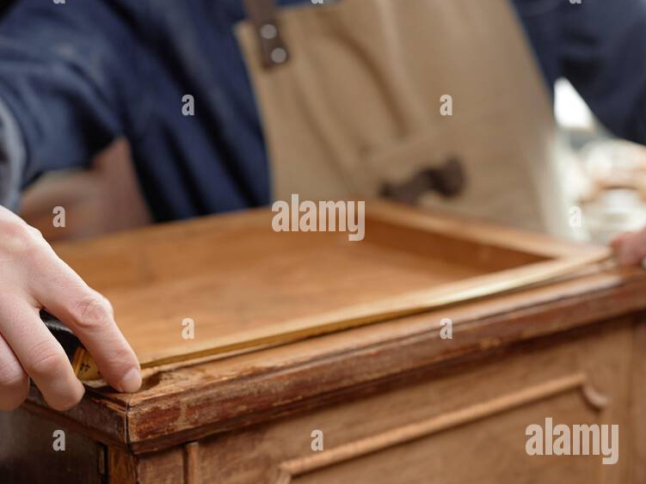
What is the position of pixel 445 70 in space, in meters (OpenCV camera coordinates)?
(0.15, -0.21, 1.41)

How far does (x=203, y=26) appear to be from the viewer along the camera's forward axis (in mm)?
1339

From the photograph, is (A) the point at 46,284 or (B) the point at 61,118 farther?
(B) the point at 61,118

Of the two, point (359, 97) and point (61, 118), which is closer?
point (61, 118)

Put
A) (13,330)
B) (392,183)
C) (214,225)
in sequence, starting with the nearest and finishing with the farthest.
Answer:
(13,330)
(214,225)
(392,183)

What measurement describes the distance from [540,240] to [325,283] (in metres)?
0.21

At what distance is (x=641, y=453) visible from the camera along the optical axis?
39.9 inches

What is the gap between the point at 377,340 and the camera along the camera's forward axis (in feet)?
2.57

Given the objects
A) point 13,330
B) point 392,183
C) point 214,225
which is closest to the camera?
point 13,330

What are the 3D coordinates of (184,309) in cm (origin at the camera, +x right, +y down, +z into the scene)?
(-11, 5, 91)

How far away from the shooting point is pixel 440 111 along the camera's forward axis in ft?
4.62

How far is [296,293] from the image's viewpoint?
96 cm

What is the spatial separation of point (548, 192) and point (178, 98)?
49 centimetres

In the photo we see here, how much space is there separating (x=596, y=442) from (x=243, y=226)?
0.38 metres

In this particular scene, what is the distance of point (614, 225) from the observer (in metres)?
2.16

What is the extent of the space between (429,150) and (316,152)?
14cm

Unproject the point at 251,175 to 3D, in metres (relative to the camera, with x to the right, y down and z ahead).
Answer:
(-0.09, -0.08, 1.37)

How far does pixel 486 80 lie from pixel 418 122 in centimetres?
12

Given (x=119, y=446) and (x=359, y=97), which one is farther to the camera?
(x=359, y=97)

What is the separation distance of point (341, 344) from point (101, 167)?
108 centimetres

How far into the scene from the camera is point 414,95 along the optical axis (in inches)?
54.8

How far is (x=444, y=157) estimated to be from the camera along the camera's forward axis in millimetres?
1394

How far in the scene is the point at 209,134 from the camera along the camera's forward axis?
1.38 metres
